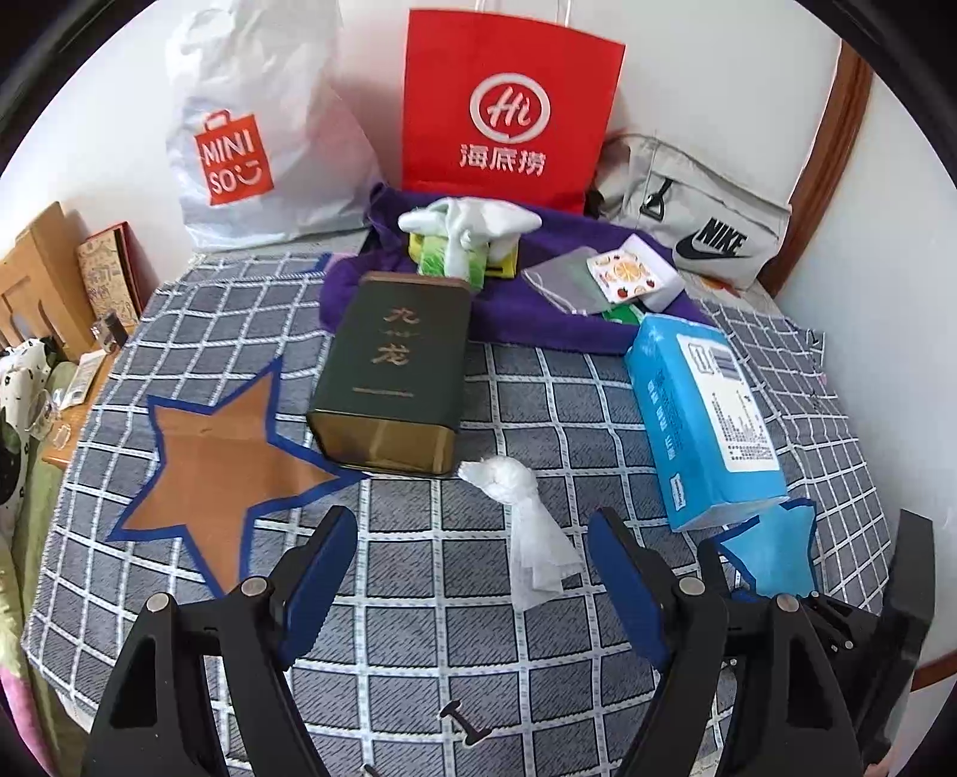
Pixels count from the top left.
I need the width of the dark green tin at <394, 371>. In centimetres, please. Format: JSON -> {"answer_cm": 7.7}
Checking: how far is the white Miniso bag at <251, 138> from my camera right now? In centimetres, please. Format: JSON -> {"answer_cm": 21.6}
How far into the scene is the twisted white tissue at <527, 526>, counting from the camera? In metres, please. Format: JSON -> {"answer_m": 0.197}
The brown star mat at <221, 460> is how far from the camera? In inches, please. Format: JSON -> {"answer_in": 8.1}
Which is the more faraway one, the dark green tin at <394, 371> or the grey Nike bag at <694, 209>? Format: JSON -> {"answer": "grey Nike bag"}
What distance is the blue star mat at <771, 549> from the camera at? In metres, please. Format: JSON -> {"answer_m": 0.210}
